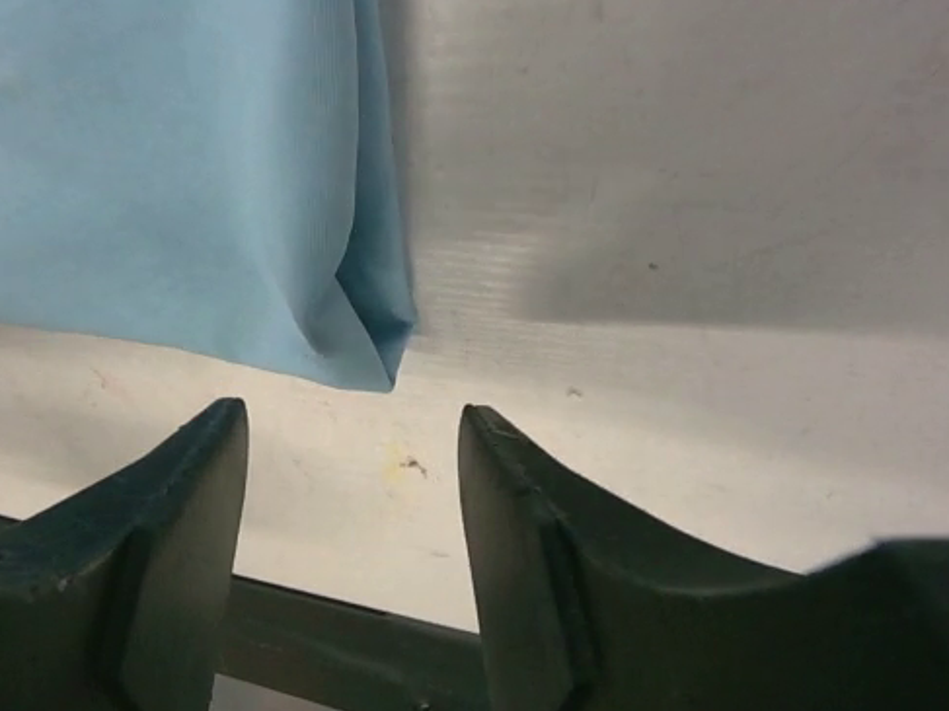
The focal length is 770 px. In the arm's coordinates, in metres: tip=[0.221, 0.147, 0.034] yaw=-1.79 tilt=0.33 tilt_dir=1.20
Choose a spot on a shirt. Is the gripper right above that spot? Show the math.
Shirt: pixel (59, 112)
Where the gripper would land: (396, 316)
Offset right in the picture ≈ -0.065 m
Offset up in the picture ≈ 0.043 m
Picture right, in the arm's axes = (cos(yaw), sin(yaw)) = (cos(-1.79), sin(-1.79)) = (-0.217, -0.976)
Picture up, in the arm's axes = (-sin(yaw), cos(yaw)) = (0.976, -0.217)
Move = offset right × picture right + offset up × picture up = -0.065 × (-0.217, -0.976) + 0.043 × (0.976, -0.217) = (0.056, 0.054) m
Target = tip + move = (0.221, 0.147) + (0.056, 0.054) = (0.277, 0.201) m
Distance to move = √(0.056² + 0.054²) = 0.078 m
Lined up (within 0.02 m)? 0.078 ≥ 0.02, so no
